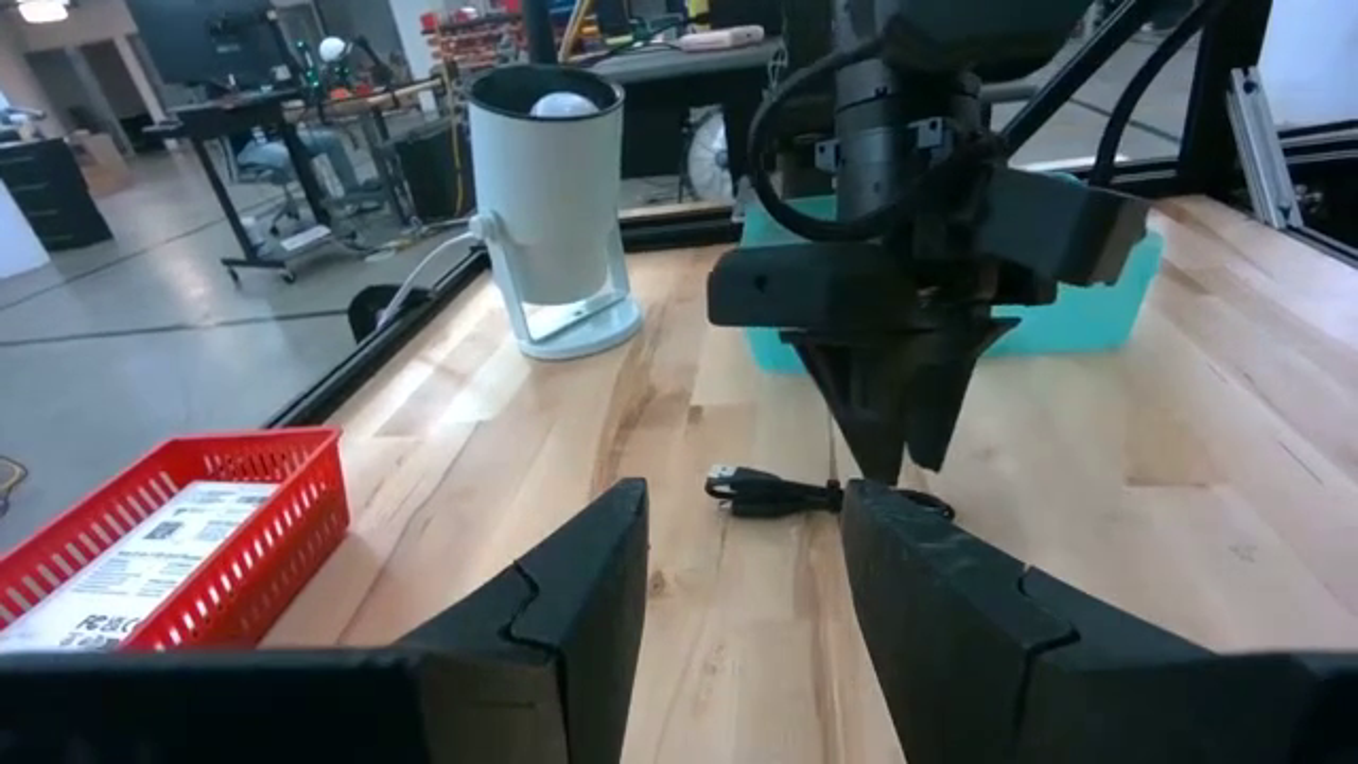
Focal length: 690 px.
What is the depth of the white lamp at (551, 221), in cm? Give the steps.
Physical size ≈ 25.9 cm
Opposite edges: (538, 67), (563, 357)
Apparent size = √((563 - 538)² + (357 - 67)²) = 291 px
Depth = focal length × physical size / apparent size = 690 × 25.9 / 291 = 61.4 cm
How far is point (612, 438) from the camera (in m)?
0.540
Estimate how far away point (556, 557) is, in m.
0.077
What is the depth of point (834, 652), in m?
0.339
